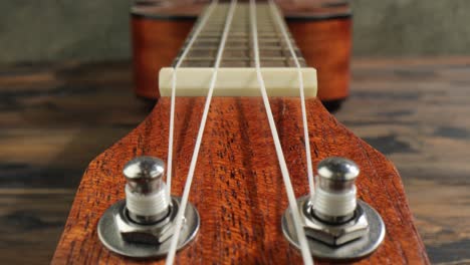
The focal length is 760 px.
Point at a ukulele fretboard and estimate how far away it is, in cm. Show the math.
Position in the image: (240, 41)
Endpoints: (185, 43), (293, 40)
Size in pixels = sqrt((293 - 185)**2 + (43 - 40)**2) = 108 px
True size ~ 3.4 cm
Distance from the camera = focal length * true size / size in pixels = 760 * 3.4 / 108 = 23.9 cm
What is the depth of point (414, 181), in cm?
26.4
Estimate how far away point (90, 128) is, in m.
0.331
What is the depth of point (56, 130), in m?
0.327
